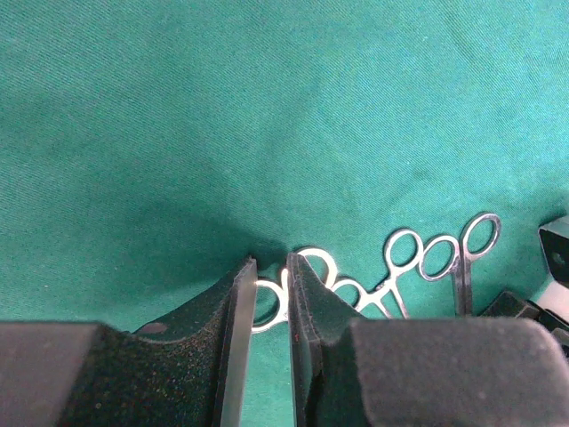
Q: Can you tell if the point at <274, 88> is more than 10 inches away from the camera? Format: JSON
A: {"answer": false}
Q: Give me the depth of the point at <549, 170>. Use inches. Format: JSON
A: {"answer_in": 7.3}
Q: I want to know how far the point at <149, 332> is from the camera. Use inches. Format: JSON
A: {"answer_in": 2.7}
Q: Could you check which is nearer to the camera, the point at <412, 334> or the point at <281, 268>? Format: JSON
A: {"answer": "point at <412, 334>"}
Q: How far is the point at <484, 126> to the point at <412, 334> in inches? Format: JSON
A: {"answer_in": 6.2}
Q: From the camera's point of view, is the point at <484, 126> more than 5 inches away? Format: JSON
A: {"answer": true}
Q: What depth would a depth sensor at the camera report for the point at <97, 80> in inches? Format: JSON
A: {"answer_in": 3.9}
